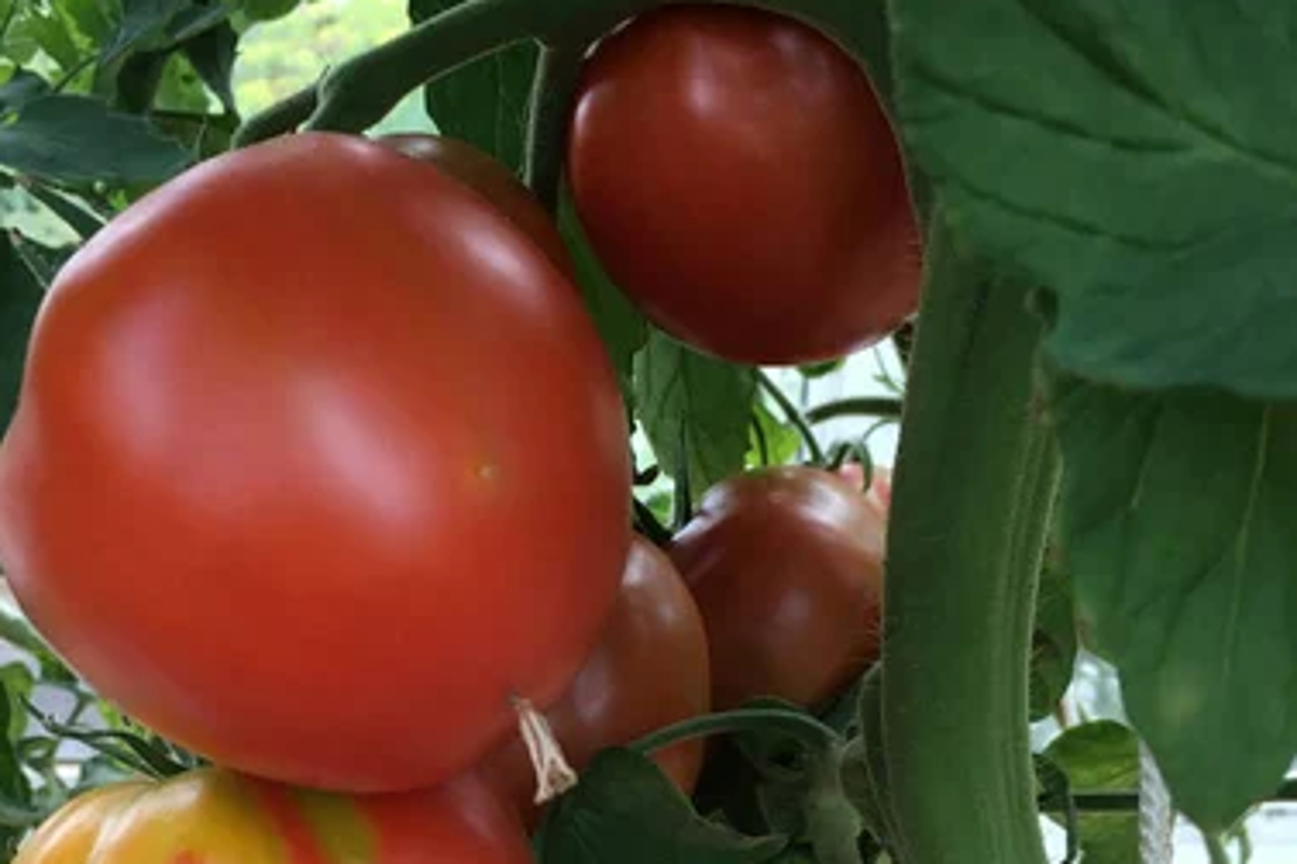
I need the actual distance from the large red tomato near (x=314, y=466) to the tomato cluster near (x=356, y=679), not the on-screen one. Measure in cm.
2.9 cm
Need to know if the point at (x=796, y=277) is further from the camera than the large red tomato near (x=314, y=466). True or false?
true
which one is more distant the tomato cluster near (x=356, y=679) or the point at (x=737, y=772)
the point at (x=737, y=772)
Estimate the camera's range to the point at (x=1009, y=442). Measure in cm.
39.7 cm
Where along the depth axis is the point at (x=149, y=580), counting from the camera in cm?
37.8 cm
